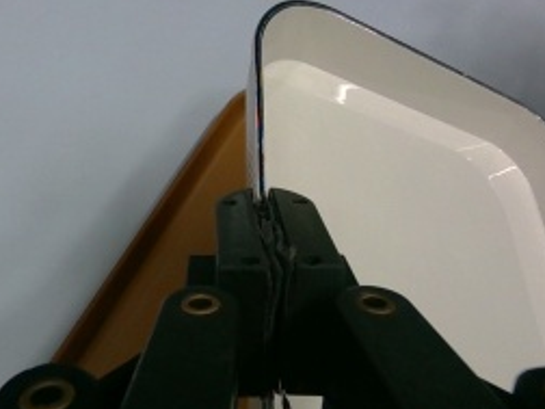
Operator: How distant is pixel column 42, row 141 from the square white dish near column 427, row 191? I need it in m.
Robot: about 0.186 m
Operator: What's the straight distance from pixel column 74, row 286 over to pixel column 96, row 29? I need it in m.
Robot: about 0.163 m
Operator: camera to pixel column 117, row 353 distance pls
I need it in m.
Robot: about 0.188 m
